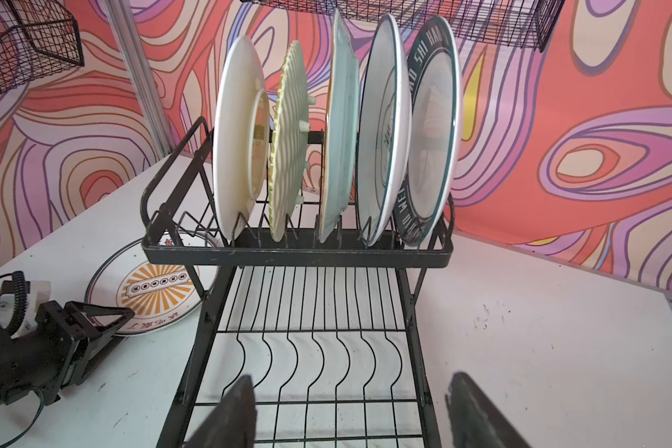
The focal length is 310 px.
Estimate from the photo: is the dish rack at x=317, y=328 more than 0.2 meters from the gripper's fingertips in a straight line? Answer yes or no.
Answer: yes
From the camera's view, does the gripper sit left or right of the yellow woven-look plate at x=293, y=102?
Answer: right
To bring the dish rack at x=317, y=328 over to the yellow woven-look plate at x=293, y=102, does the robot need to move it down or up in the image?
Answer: up
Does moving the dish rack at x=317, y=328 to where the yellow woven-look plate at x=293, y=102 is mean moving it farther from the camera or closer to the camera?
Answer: closer
